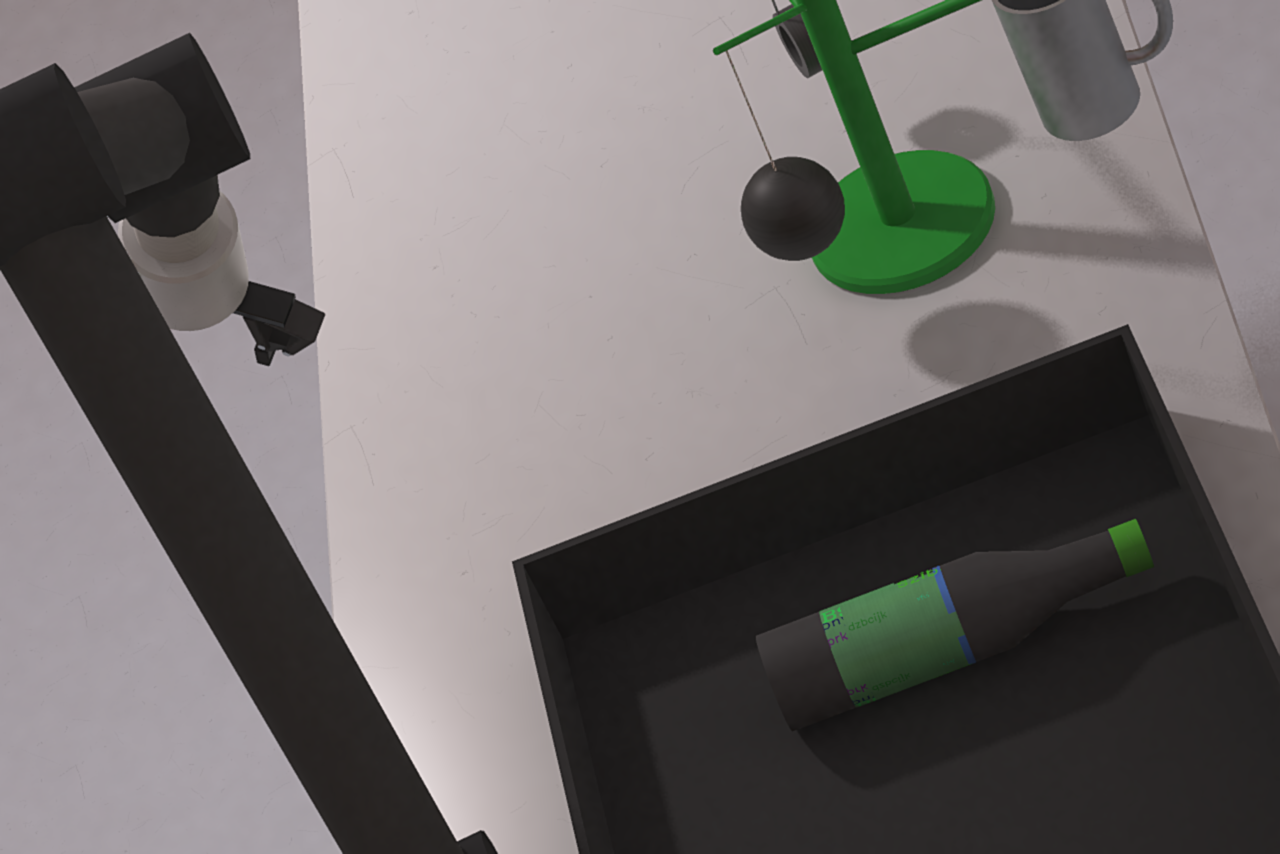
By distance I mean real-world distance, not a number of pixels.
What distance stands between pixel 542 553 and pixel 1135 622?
363 mm

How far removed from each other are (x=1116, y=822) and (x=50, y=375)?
7.219ft

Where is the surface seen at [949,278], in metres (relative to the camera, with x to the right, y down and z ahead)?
(0.203, -0.097, 2.284)

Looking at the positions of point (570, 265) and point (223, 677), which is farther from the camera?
point (223, 677)

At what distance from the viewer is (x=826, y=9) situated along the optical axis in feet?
7.180

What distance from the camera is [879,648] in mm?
2010

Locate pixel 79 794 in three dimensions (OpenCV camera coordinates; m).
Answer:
(-0.553, 0.362, 3.435)

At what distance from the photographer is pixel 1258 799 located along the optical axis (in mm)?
1911

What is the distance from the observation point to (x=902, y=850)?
196.8 cm

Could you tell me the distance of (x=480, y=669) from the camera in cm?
218.0

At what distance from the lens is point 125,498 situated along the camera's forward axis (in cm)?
372.1

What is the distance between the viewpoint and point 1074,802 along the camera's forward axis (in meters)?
1.951

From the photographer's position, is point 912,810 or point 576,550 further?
point 576,550

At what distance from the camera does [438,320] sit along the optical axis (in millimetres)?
2426

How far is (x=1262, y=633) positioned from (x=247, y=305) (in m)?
0.595

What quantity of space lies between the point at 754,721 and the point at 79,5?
100.93 inches

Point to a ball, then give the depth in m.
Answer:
[792, 208], 2.193 m

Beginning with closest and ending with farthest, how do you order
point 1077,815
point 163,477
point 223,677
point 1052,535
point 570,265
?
point 163,477 < point 1077,815 < point 1052,535 < point 570,265 < point 223,677
